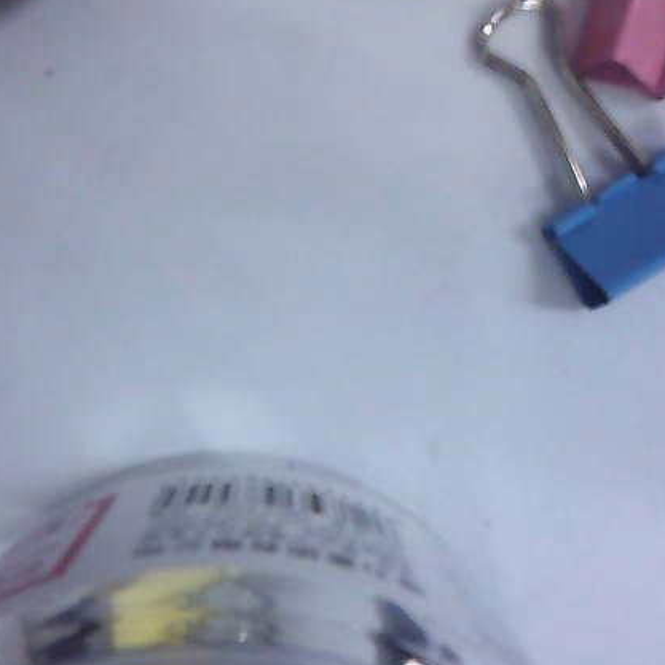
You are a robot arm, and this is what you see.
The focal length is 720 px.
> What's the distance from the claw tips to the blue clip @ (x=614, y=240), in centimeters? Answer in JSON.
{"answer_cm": 7.8}
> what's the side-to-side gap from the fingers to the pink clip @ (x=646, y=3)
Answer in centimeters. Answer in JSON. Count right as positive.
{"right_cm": 5.8}
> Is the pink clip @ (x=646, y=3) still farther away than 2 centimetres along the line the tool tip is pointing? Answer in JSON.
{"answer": true}
